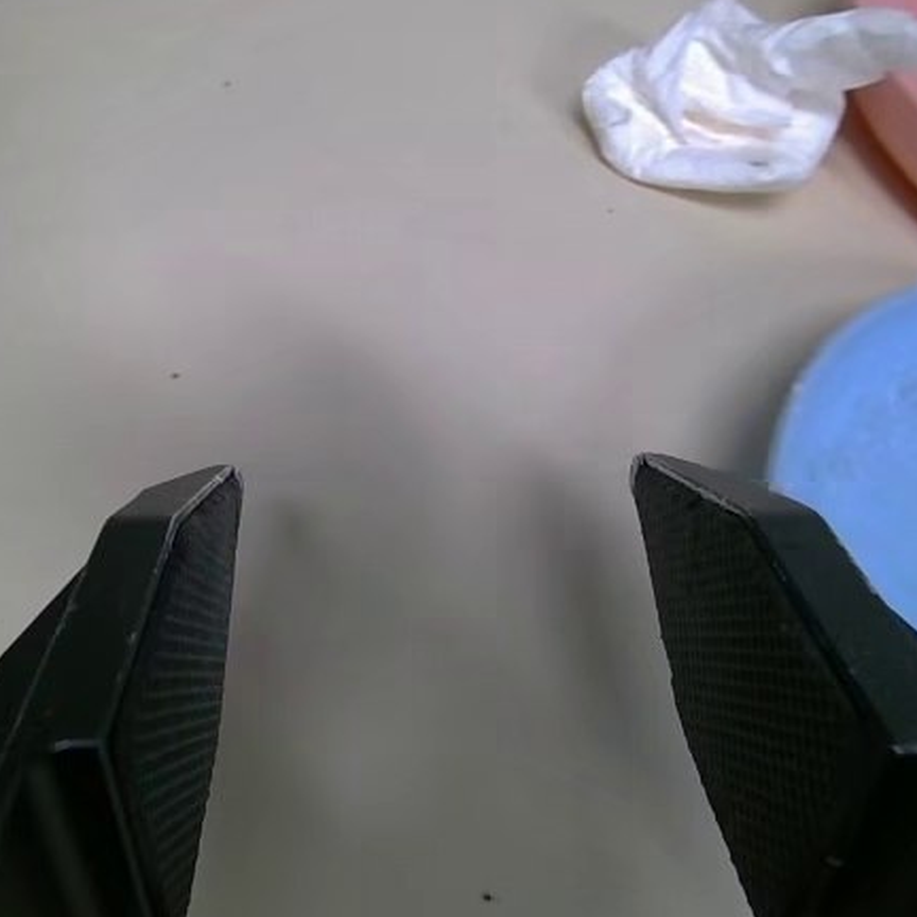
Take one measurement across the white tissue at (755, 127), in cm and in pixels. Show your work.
True span ≈ 4.1 cm
Edge pixels: (749, 192), (766, 21)
Span in pixels = √((766 − 749)² + (192 − 21)²) = 172 px
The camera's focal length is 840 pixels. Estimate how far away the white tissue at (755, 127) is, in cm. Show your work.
Distance from the camera = focal length × true span / span in pixels = 840 × 4.1 / 172 = 20.0 cm
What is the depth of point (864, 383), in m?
0.150
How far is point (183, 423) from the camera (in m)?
0.138
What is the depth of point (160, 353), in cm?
14.5
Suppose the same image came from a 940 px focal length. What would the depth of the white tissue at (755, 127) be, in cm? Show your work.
Distance from the camera = focal length × true span / span in pixels = 940 × 4.1 / 172 = 22.4 cm
